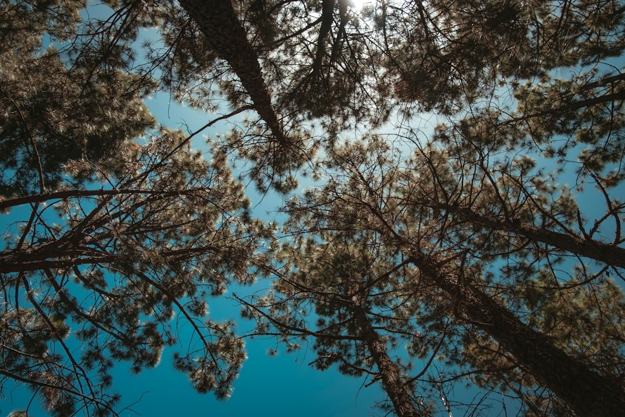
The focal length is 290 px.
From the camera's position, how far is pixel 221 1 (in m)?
2.64

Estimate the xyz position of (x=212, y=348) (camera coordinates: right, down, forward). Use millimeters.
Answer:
(-1234, 1718, 3564)

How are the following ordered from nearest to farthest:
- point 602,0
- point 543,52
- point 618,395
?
point 618,395, point 602,0, point 543,52

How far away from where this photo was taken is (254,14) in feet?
10.8

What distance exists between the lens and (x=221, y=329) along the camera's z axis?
3.88 m

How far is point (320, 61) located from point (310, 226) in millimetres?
2542

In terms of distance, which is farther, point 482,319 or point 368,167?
point 368,167

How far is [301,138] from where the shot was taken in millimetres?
4531

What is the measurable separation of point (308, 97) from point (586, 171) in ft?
14.4

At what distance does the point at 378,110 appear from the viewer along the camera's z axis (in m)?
4.31

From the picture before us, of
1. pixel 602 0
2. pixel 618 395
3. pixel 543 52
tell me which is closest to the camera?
pixel 618 395

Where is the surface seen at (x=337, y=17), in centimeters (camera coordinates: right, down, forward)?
(32, -249, 378)

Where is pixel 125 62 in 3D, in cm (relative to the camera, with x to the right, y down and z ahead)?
(-224, -175, 349)

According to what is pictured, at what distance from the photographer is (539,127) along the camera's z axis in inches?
180

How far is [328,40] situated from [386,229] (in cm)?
275

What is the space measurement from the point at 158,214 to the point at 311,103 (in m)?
2.75

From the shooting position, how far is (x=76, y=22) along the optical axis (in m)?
3.66

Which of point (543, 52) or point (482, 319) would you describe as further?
point (543, 52)

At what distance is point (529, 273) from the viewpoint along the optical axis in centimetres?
440

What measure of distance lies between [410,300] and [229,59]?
4689 millimetres

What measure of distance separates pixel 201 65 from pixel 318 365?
457 cm

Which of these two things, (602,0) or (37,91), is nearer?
(602,0)

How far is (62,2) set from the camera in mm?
3758
